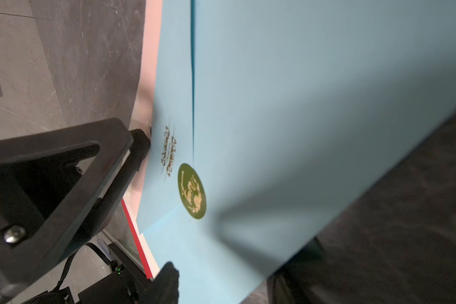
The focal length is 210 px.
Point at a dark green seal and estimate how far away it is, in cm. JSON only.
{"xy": [192, 191], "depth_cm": 12.6}
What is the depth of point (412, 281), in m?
0.058
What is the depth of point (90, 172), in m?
0.105
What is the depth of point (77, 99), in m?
0.302
